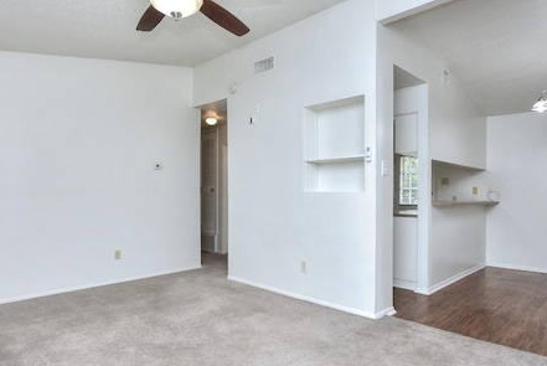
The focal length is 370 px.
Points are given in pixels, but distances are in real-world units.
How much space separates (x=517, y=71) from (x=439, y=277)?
2637 millimetres

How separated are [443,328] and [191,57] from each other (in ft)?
13.7

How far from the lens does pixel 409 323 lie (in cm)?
302

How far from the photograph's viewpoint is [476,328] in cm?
292

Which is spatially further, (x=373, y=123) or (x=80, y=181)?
(x=80, y=181)

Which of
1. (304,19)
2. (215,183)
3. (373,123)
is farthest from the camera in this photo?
(215,183)

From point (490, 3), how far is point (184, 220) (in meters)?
4.30

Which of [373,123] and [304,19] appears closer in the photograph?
[373,123]

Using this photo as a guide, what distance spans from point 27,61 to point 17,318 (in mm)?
2676

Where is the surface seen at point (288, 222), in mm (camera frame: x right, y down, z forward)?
(168, 437, 3947)

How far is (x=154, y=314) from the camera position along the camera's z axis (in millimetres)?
3357

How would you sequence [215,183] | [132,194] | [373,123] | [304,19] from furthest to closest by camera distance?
[215,183] → [132,194] → [304,19] → [373,123]

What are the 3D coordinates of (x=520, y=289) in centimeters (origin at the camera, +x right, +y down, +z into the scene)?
(298, 129, 418)

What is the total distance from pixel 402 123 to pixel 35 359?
405 centimetres

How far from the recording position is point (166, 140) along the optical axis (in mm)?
5122

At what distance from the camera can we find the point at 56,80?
4.35 meters

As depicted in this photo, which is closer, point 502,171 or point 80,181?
point 80,181

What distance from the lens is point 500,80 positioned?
15.0 feet

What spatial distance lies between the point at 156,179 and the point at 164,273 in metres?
1.27

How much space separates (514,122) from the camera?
5.52 m

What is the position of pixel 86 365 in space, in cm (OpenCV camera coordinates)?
(-121, 119, 239)

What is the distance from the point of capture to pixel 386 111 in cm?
330

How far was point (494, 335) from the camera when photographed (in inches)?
108
